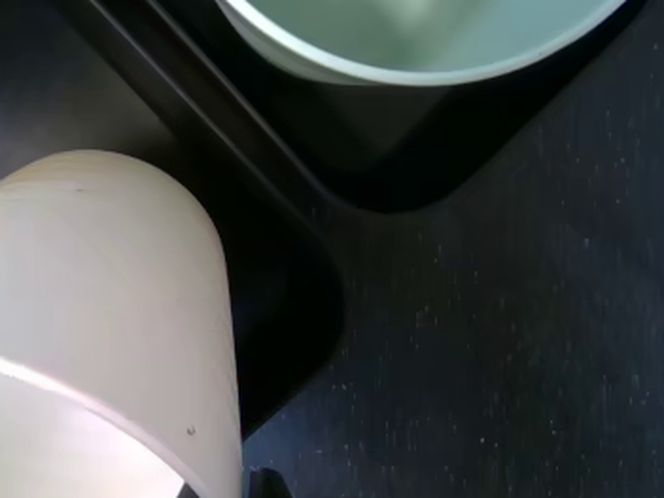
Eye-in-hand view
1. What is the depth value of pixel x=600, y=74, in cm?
17.6 cm
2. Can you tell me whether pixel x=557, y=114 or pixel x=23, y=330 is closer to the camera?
Pixel x=23, y=330
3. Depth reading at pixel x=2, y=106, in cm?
15.1 cm
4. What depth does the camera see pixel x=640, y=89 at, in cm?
17.7 cm
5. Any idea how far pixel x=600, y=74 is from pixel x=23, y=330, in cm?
16.1 cm
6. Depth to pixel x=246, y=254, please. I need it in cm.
16.7 cm
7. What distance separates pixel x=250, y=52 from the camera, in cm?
16.0 cm
